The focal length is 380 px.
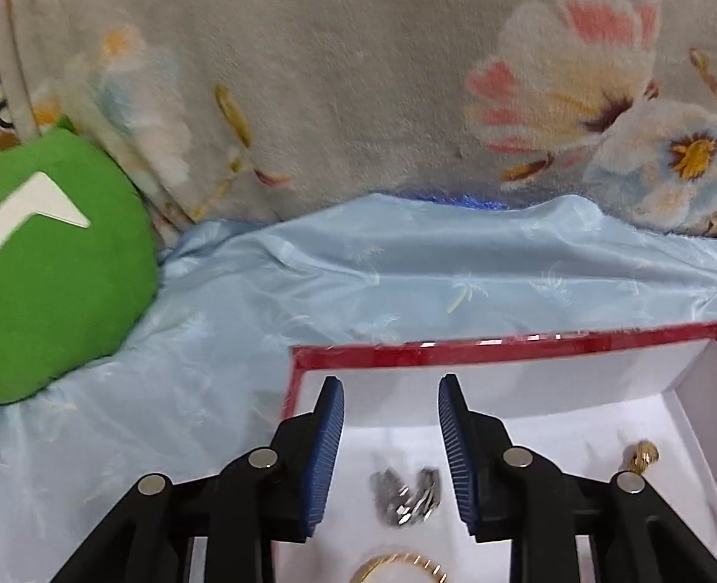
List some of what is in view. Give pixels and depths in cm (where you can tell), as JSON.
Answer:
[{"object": "green round cushion", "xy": [28, 269]}, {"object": "red-rimmed box", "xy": [514, 350], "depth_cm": 21.0}, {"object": "grey floral blanket", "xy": [390, 39], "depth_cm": 25.8}, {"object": "silver metal band", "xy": [407, 495]}, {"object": "pale blue cloth", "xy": [241, 318], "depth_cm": 33.4}]

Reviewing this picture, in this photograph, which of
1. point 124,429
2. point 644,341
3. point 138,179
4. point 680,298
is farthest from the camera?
point 138,179

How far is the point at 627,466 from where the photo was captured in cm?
20.8

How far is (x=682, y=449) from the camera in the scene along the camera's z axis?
0.207 meters

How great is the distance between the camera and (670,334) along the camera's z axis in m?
0.203

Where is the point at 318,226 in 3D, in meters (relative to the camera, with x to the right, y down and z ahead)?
(-0.040, -0.064, 0.370)

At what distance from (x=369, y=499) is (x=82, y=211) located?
381 mm

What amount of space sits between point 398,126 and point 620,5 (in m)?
0.232

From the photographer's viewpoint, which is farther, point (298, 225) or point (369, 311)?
point (298, 225)

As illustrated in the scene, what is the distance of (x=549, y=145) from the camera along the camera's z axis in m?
0.310

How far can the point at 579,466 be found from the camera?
220 mm

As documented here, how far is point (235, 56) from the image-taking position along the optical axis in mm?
274

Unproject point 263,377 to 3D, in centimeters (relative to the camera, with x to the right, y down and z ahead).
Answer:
(-7.9, 7.0, 30.1)

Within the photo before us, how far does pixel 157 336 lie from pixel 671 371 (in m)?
0.451

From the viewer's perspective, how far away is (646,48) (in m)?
0.205

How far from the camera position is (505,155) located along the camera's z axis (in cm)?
32.8

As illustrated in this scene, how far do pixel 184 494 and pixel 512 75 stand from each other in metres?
0.340

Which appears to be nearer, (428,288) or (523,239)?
(523,239)
